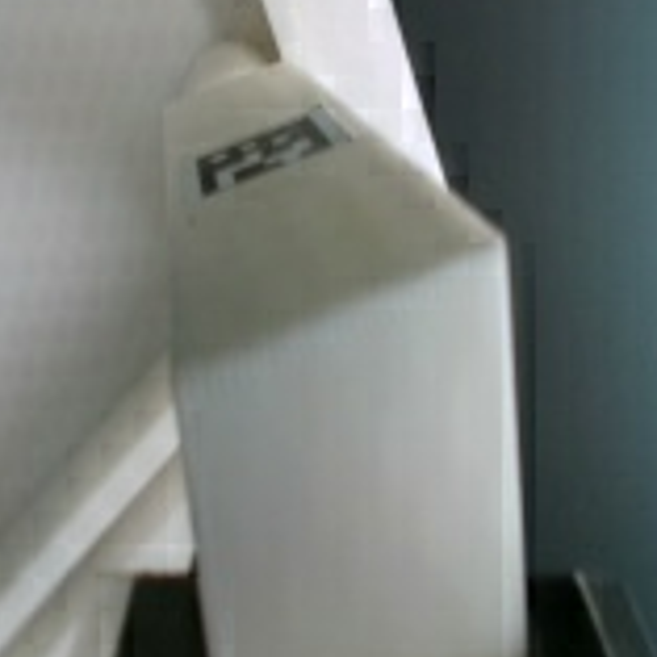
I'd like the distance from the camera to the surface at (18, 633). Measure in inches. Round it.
7 inches
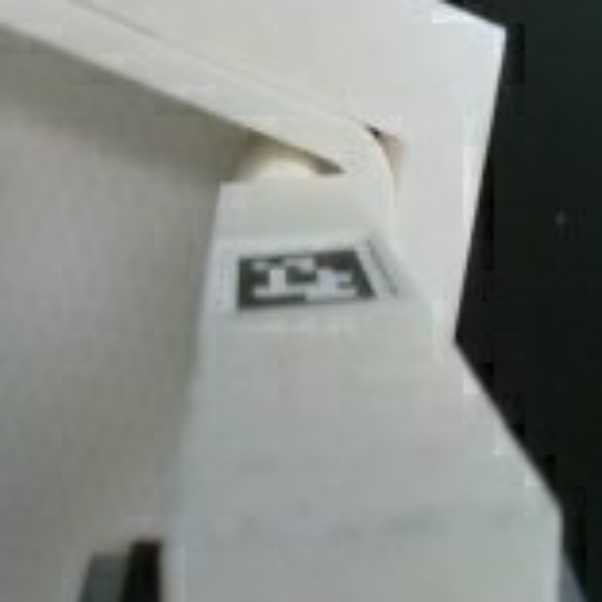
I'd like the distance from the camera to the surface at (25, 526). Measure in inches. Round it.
7 inches
